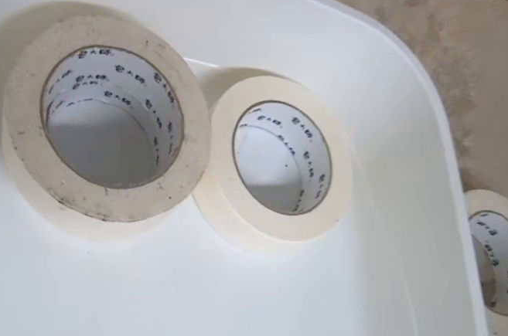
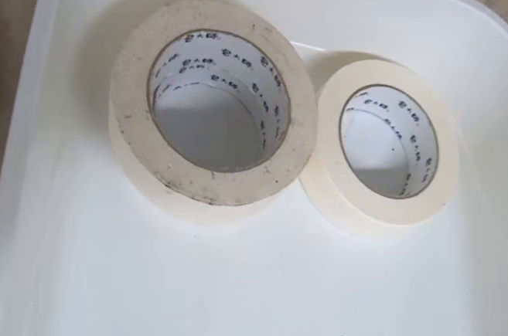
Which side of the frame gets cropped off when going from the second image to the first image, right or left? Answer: left
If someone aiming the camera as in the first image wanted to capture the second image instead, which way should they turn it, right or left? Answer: left
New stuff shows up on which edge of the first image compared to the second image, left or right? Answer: right
